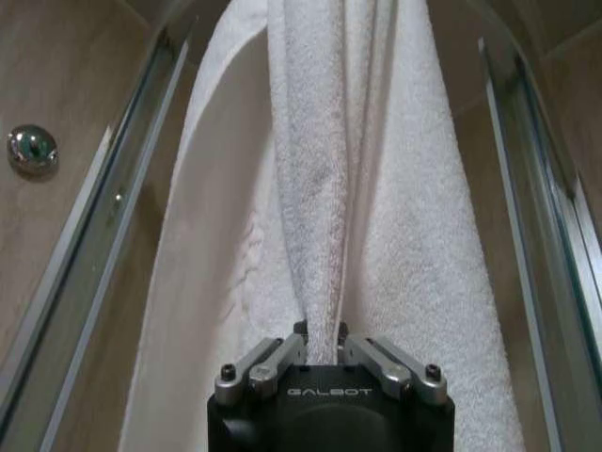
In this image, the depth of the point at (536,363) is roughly 0.34 m.
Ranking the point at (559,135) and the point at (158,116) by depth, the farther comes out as the point at (559,135).
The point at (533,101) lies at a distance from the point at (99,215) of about 0.69 m.
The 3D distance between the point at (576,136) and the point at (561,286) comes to 0.59 m.
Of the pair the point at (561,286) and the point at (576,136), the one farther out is the point at (576,136).
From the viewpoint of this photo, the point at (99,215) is 0.41 m away.
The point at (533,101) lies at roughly 0.51 m from the camera.
